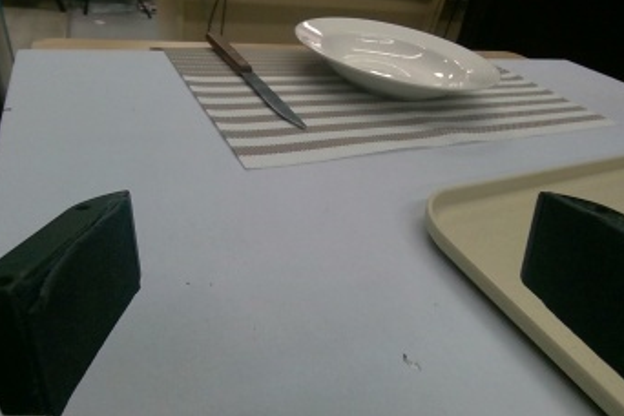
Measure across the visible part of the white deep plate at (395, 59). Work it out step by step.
Physical size: about 19.3 cm
Edge pixels: (295, 36), (492, 85)
Apparent size = sqrt((492 - 295)^2 + (85 - 36)^2) = 203 px
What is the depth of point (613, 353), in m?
0.074
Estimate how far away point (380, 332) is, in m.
0.167
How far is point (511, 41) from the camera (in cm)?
131.1
